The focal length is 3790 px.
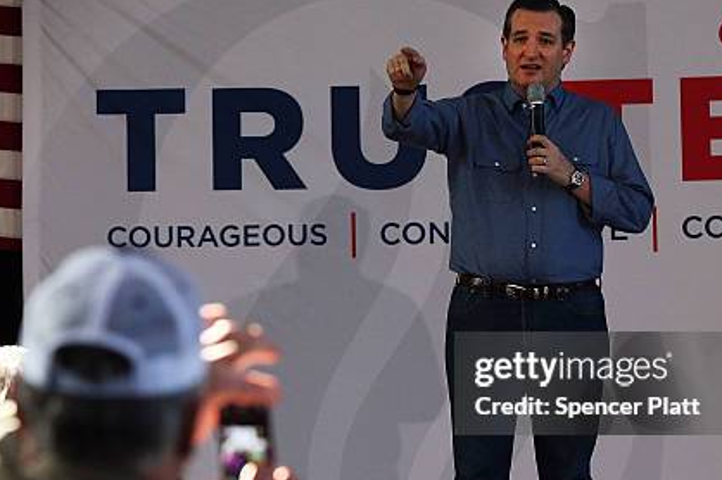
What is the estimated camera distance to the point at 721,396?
11.6 meters

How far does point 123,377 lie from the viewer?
9.96 feet

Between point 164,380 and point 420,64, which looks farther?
point 420,64

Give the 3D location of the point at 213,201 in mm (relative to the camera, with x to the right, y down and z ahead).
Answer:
(-466, -123, 11946)

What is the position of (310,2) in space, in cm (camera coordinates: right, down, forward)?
(-16, -75, 1203)

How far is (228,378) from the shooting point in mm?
3370

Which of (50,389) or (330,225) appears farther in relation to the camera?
(330,225)

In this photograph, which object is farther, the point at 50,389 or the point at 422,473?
the point at 422,473

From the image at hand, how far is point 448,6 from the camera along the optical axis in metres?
12.0

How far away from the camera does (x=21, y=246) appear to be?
12.2m

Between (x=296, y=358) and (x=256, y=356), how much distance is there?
8253 mm

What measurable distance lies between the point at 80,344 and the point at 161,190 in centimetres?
895

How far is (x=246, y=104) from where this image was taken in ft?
39.4

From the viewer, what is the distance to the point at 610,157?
11.7 m

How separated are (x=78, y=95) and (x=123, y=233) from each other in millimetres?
487

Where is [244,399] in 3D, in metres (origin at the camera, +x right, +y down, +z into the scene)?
(-0.10, 0.14, 3.35)

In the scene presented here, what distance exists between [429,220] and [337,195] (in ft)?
0.98

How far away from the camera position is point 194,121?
12.0 meters

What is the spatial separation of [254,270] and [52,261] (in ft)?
2.10

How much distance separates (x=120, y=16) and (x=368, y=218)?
42.2 inches

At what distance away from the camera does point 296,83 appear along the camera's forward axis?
11996 millimetres
